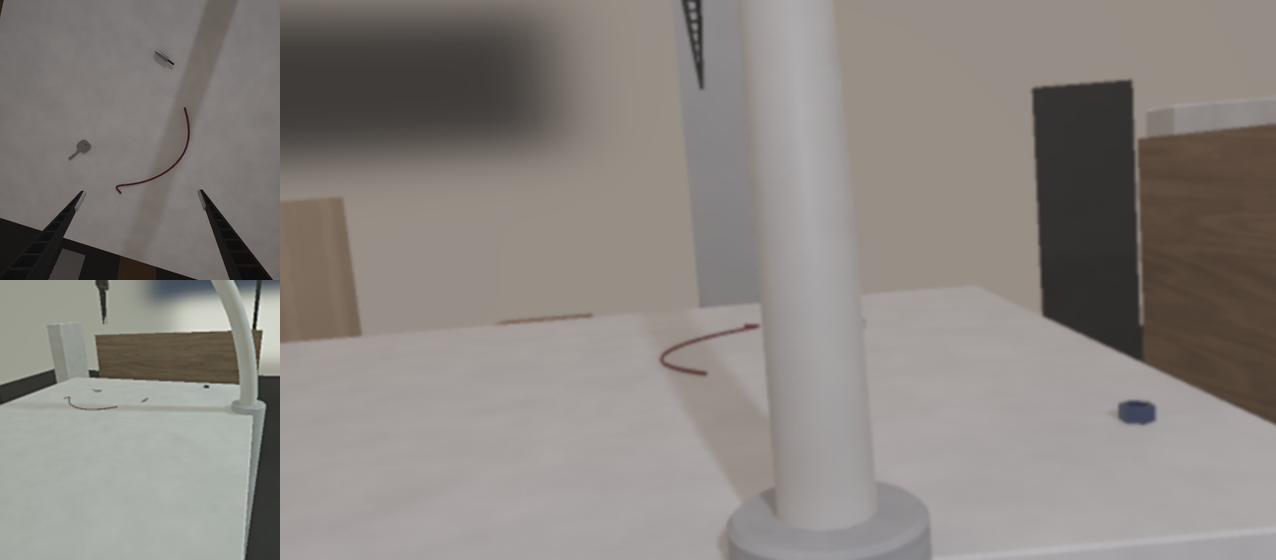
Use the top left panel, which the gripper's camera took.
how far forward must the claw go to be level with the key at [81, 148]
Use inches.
10 inches
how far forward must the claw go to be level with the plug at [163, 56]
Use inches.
9 inches
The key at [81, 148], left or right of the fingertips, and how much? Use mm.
139 millimetres left
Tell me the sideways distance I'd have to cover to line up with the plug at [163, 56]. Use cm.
3 centimetres right
